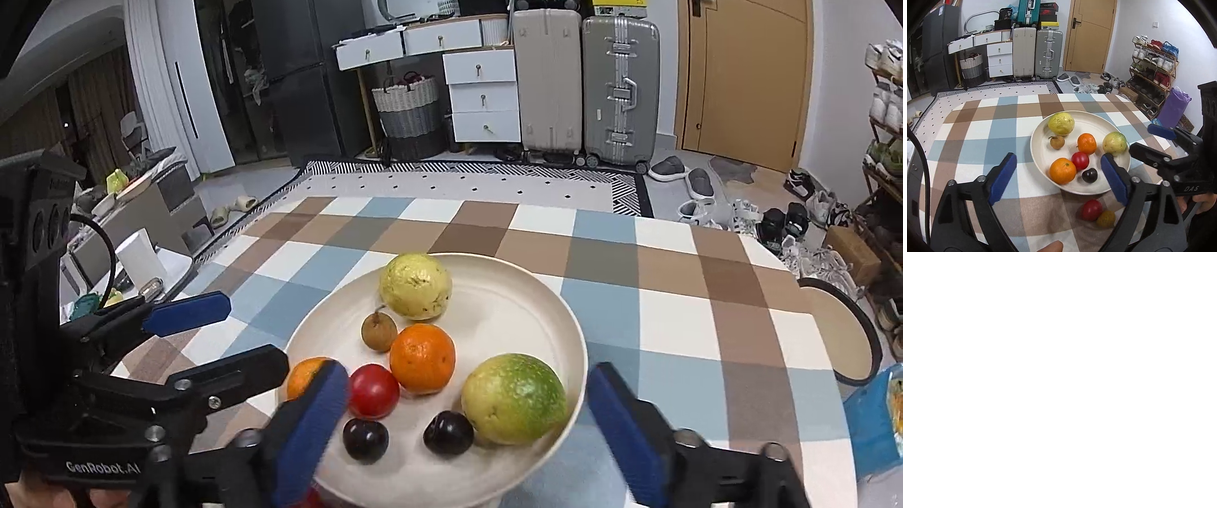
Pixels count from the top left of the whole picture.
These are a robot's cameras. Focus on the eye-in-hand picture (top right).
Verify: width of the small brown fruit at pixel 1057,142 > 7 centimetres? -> No.
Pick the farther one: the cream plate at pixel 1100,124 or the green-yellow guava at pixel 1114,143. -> The cream plate.
